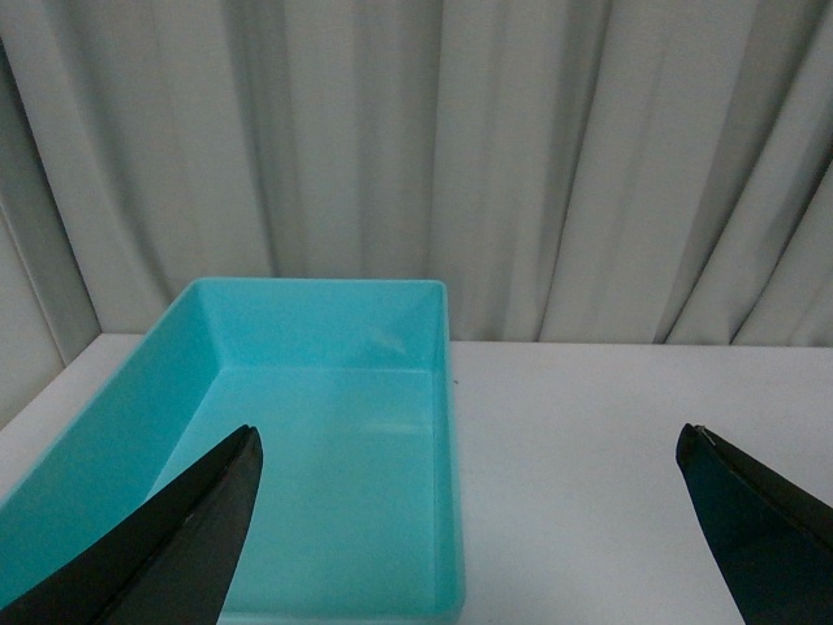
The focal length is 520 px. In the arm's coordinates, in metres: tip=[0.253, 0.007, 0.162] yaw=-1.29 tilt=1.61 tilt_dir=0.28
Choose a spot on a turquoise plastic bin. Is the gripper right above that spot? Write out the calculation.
Turquoise plastic bin: at (333, 365)
Where the gripper would land: below the image
Offset right in the image ~ -0.087 m
Offset up in the image ~ 0.372 m
Image right, in the arm's axes = (cos(yaw), sin(yaw)) = (cos(-1.29), sin(-1.29)) = (0.277, -0.961)
Image up, in the arm's axes = (-sin(yaw), cos(yaw)) = (0.961, 0.277)
Move = offset right * image right + offset up * image up = -0.087 * (0.277, -0.961) + 0.372 * (0.961, 0.277) = (0.333, 0.187) m
New position = tip + move = (0.253, 0.007) + (0.333, 0.187) = (0.586, 0.194) m
Length of the move = sqrt(0.333**2 + 0.187**2) = 0.382 m
Lined up (within 0.02 m)? 0.382 >= 0.02, so no
